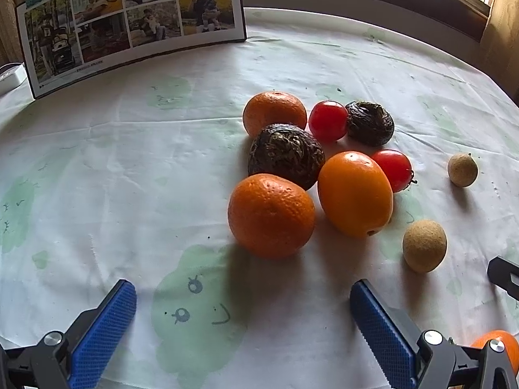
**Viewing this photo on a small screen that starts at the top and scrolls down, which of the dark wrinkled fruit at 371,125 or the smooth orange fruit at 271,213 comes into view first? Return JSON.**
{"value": "the dark wrinkled fruit"}

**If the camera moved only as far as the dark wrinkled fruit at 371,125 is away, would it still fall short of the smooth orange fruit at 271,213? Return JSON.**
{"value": "no"}

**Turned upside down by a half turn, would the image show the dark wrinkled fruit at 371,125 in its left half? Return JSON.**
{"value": "yes"}

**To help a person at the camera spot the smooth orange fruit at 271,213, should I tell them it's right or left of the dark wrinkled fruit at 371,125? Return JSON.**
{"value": "left"}

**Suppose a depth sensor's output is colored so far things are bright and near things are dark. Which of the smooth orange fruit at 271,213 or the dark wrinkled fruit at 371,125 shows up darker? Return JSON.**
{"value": "the smooth orange fruit"}

